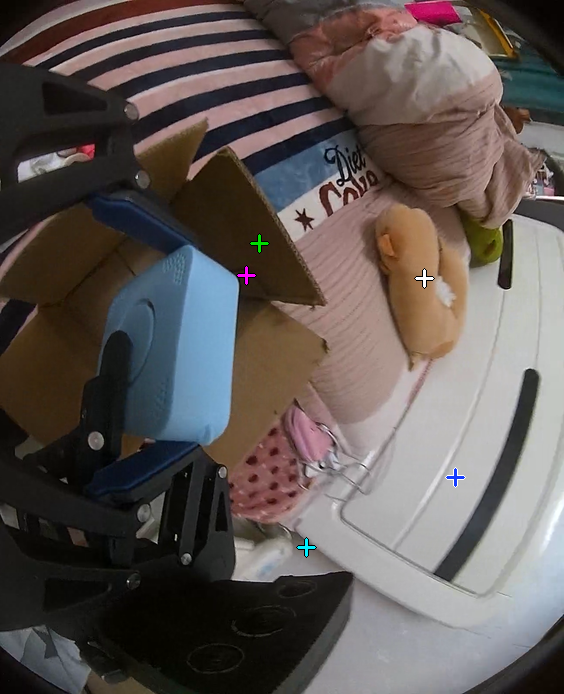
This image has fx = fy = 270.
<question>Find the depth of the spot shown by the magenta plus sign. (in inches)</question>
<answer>9.3</answer>
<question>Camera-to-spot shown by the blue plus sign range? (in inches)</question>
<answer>16.0</answer>
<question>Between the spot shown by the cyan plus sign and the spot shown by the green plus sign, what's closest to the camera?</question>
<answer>spot shown by the green plus sign</answer>
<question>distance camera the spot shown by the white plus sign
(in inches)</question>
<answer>14.5</answer>
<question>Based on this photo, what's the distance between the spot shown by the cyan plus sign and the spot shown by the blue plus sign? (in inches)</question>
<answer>14.8</answer>
